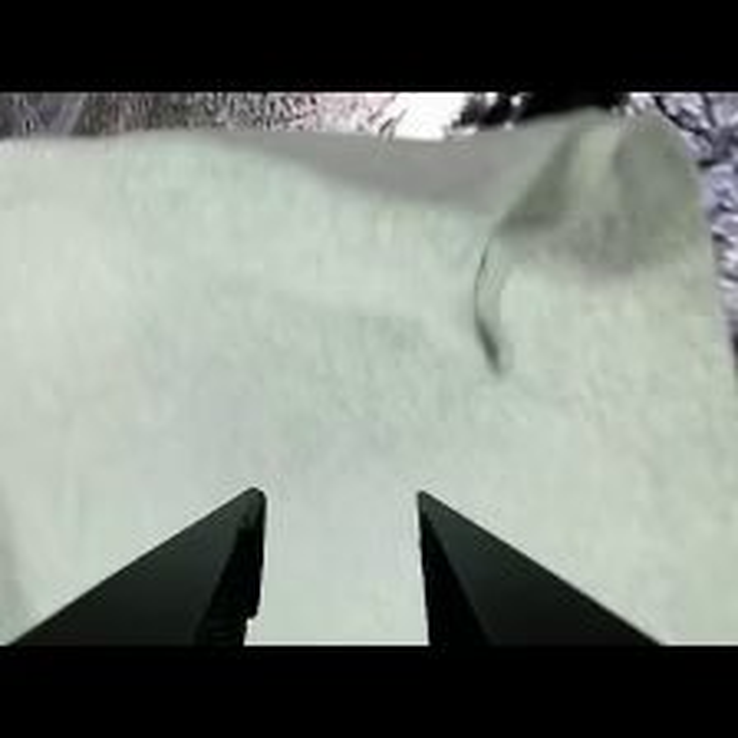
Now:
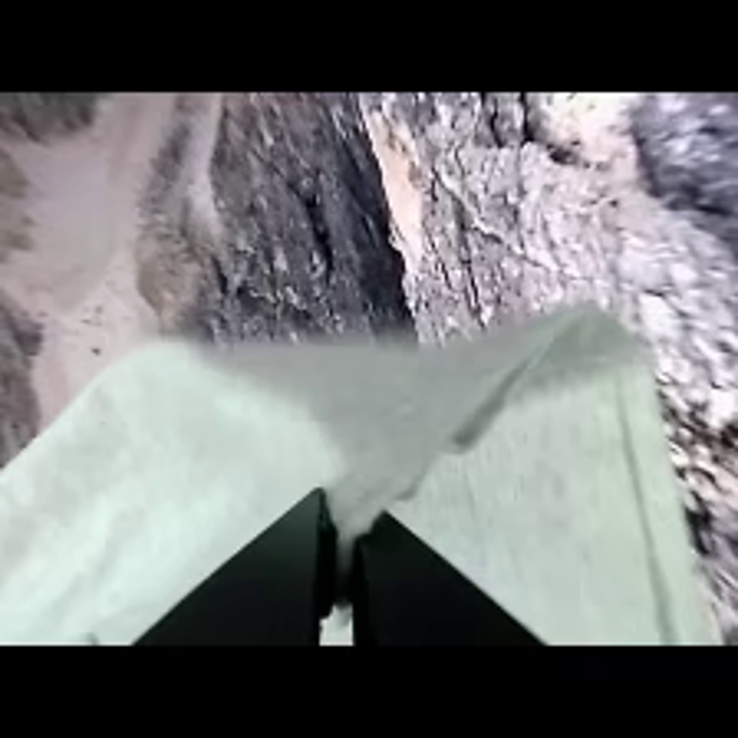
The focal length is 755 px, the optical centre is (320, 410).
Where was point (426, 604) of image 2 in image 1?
on the gripper
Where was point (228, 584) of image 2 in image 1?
on the gripper
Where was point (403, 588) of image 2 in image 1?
on the gripper
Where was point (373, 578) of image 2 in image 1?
on the gripper
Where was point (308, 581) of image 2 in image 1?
on the gripper
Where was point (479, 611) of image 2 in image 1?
on the gripper
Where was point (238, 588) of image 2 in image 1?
on the gripper
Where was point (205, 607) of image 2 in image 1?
on the gripper
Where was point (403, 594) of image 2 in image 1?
on the gripper
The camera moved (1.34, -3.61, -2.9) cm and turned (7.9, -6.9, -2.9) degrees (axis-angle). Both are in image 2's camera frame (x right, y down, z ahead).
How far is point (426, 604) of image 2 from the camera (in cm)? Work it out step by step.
Same point in image 1: it moves with the camera, so can't triangulate
Depth by eye ≈ 13.0 cm
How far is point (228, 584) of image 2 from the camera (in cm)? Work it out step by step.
Same point in image 1: it moves with the camera, so can't triangulate
Depth by eye ≈ 13.3 cm
